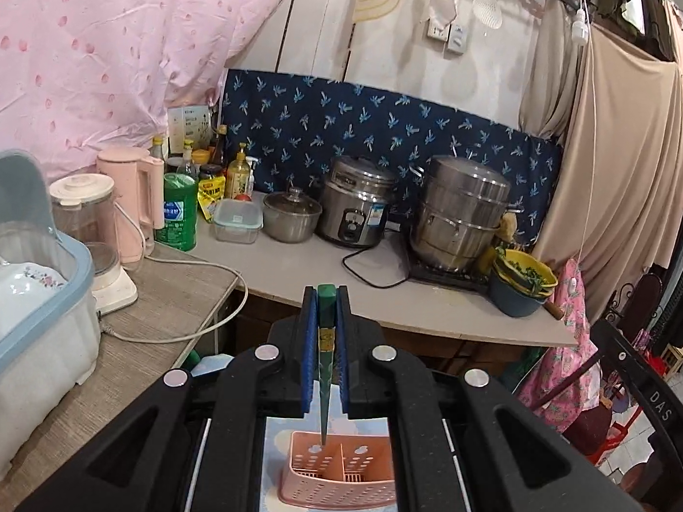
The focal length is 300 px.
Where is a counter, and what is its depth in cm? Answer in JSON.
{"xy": [422, 305], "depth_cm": 75.2}
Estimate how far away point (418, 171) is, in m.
1.117
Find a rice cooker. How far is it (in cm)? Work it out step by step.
Pixel: (357, 208)
Edge pixels: (344, 244), (366, 161)
Apparent size = √((366 − 344)² + (244 − 161)²) = 86 px
Real size ≈ 27.1 cm
Depth = focal length × real size / apparent size = 300 × 27.1 / 86 = 94.5 cm
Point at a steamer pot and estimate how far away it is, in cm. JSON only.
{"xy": [461, 213], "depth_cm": 78.6}
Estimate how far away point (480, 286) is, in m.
0.854
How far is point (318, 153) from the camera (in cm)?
116.1
